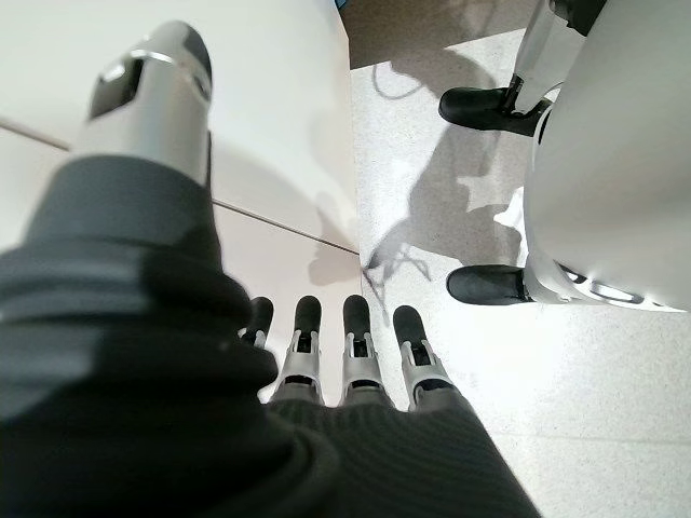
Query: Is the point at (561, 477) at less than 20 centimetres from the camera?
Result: No
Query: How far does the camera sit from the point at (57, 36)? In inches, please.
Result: Around 5.2 inches
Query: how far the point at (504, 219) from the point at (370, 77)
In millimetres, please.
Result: Around 381 millimetres
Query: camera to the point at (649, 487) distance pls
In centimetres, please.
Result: Around 51.4 centimetres
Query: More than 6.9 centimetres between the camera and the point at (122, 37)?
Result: Yes
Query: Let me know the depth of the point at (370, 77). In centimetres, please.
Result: Around 69.6 centimetres
